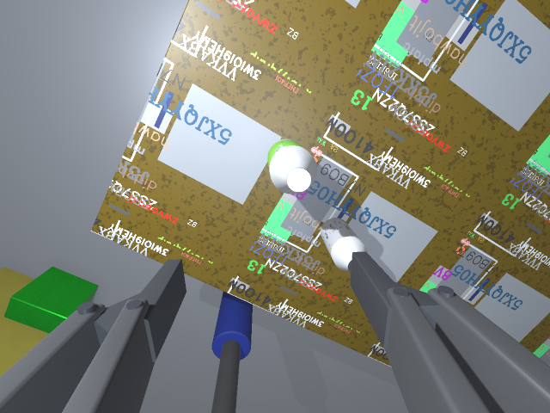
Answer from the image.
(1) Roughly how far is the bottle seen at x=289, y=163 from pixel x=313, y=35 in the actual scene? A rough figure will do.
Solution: Just about 254 mm.
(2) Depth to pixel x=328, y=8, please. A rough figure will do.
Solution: I'd say 456 mm.
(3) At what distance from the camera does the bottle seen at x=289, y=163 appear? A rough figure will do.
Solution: It's roughly 369 mm from the lens.
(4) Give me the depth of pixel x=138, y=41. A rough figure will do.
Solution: Depth: 1198 mm.
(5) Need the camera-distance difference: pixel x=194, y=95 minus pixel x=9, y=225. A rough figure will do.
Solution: My estimate is -936 mm.
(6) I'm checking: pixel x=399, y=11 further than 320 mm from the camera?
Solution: Yes.
